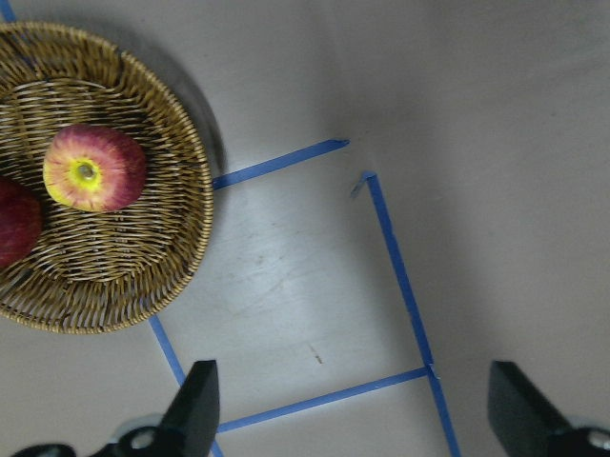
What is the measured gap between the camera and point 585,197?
382 millimetres

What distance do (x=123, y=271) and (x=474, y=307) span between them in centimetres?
32.2

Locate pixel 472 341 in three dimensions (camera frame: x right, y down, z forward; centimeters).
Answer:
(15.1, 10.8, 42.2)

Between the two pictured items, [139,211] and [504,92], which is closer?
[504,92]

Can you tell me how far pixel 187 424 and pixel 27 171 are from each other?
0.360 m

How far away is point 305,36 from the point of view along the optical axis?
0.350m

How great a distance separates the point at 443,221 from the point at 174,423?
32.5 centimetres

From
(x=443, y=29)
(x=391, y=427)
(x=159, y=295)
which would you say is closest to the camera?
(x=443, y=29)

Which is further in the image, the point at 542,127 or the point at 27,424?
the point at 27,424

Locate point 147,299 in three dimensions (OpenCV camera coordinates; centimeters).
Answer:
(-14.3, 6.2, 38.4)

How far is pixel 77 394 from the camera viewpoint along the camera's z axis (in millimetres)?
447

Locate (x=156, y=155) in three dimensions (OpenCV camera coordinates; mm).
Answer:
(-131, -61, 374)

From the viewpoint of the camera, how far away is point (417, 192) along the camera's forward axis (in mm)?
384

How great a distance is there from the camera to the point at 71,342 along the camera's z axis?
1.410ft

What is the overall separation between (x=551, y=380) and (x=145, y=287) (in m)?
0.394

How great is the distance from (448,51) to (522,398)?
11.95 inches

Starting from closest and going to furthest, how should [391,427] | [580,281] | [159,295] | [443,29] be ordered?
1. [443,29]
2. [159,295]
3. [580,281]
4. [391,427]

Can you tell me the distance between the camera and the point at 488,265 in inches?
15.79

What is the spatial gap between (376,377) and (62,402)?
1.045ft

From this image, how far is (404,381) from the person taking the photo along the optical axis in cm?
43.6

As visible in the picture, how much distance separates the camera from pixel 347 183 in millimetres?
383

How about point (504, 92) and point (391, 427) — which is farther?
point (391, 427)

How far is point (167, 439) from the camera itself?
0.098 m
